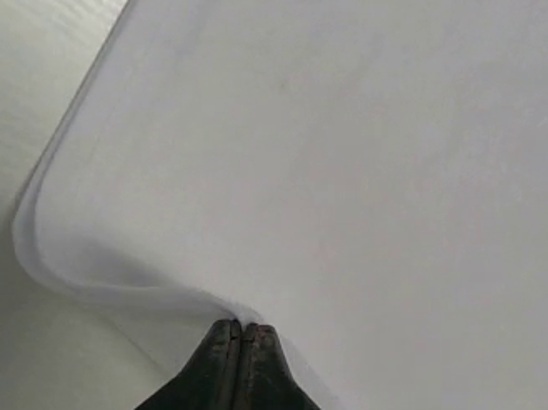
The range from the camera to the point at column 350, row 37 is 22.7 centimeters.
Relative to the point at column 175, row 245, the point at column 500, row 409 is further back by 8.5 centimeters.
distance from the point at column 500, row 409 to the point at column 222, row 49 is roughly 21.5 centimeters
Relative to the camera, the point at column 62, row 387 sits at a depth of 21.9 centimeters.
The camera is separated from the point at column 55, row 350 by 21.5 centimeters.
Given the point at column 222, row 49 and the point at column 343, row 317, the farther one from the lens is the point at column 343, row 317.
